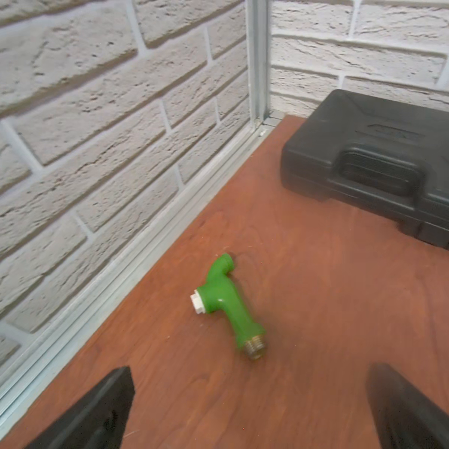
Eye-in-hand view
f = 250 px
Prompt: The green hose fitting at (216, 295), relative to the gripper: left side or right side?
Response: Going by the photo, left.

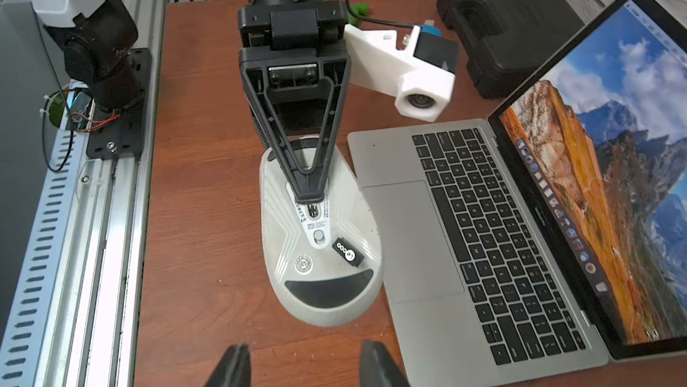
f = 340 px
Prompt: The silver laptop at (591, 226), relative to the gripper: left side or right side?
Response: Going by the photo, right.

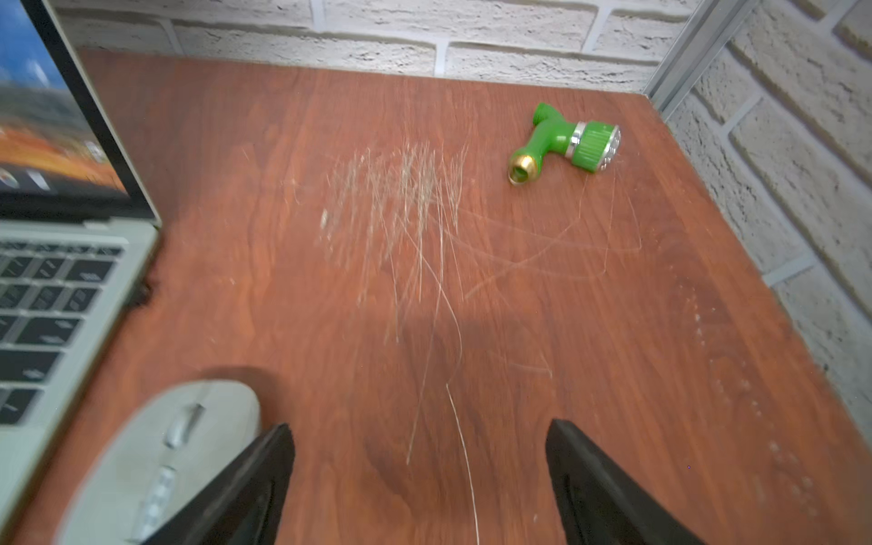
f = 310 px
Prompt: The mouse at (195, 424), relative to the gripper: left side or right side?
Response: Going by the photo, left.

